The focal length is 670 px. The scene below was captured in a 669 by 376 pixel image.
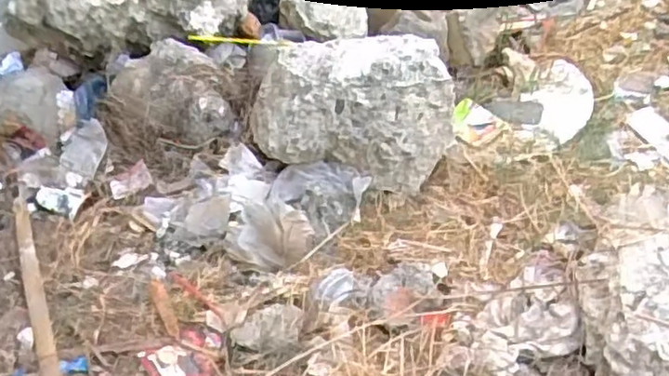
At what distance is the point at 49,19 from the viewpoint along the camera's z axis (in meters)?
1.24

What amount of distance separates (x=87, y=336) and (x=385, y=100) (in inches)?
21.69

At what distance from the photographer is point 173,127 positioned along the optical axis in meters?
1.18

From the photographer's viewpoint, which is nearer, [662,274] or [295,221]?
[662,274]

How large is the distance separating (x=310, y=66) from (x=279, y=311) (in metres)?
0.40

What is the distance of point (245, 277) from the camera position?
3.307 feet

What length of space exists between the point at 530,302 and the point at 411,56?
15.82 inches

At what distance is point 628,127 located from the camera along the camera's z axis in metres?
1.17

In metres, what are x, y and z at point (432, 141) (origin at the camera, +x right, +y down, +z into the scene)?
(0.158, -0.074, 1.076)

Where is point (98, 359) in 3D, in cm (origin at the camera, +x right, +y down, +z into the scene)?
(-32.4, 23.6, 91.5)

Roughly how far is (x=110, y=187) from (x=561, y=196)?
770 millimetres

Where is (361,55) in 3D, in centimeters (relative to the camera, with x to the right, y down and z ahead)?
(4.3, -20.6, 103.6)

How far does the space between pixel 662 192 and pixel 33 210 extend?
1.05m

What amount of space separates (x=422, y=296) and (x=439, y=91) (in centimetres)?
31.1

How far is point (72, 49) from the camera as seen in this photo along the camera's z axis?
1.27 meters

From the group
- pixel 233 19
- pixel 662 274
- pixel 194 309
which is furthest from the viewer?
pixel 233 19

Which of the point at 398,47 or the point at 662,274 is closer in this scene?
the point at 662,274

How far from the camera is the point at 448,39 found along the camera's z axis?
1244mm

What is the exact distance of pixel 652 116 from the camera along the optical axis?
117.1cm

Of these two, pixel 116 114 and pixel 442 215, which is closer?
pixel 442 215

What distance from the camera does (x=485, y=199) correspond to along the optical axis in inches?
42.65

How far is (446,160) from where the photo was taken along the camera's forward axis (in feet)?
3.76

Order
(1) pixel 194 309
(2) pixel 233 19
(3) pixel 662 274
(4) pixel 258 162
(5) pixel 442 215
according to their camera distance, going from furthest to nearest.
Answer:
(2) pixel 233 19 > (4) pixel 258 162 > (5) pixel 442 215 > (1) pixel 194 309 > (3) pixel 662 274
